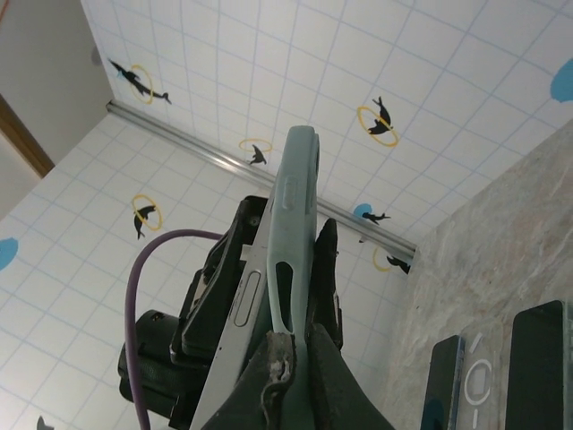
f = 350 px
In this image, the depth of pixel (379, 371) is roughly 74.7 cm.
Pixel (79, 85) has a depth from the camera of 99.3 cm.
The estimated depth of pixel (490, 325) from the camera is 44.9 cm.
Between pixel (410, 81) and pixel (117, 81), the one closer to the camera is pixel (410, 81).
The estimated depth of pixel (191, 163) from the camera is 97.5 cm.
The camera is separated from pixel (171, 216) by 90.1 cm.
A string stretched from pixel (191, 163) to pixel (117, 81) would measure 28.4 cm.
